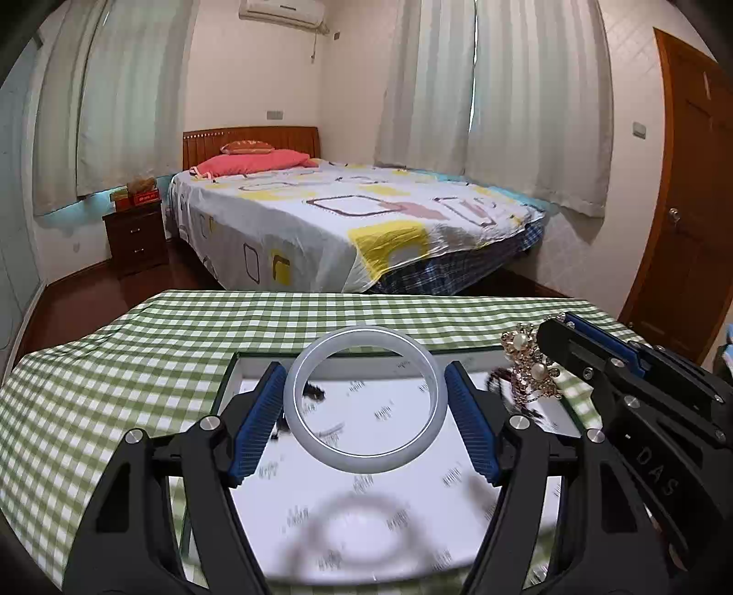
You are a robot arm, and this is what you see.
> What depth does the camera see the bed near [348, 220] at, in centimetres? A rough figure will do. Answer in JSON.
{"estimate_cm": 59}
> How far do you reckon the bed near [348, 220] is from the shallow white-lined box near [367, 485], in centimetres? A rough figure will do. Answer in JSON.
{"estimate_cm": 51}
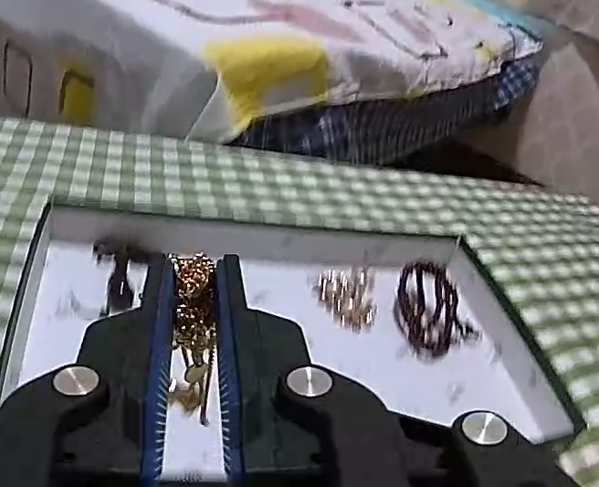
> What depth does the camera see the spot at pixel [60, 285] at, in centimetres? A rough figure will do. Answer in JSON.
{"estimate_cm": 35}
> How far do you reckon the spot at pixel [569, 313] is from the spot at pixel [15, 254], in centimetres? A rough figure will do. Answer in JSON.
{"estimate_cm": 46}
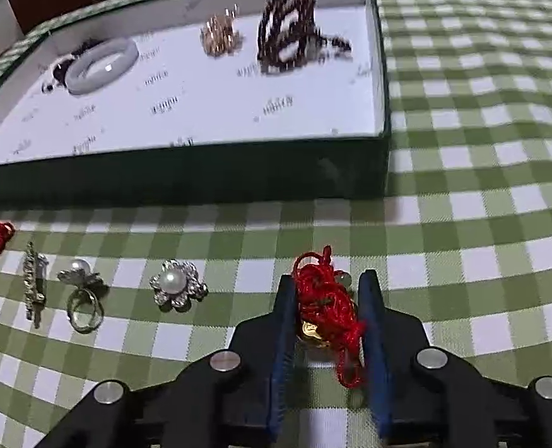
> What depth does the camera see the silver clip near [34, 282] at, in centimetres? A rough figure will do. Answer in JSON.
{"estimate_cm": 16}
> How far do you reckon the green checked tablecloth near [545, 178] is from the dark green tray near [173, 178], in centimetres? A rough figure will do. Answer in JSON.
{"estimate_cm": 17}
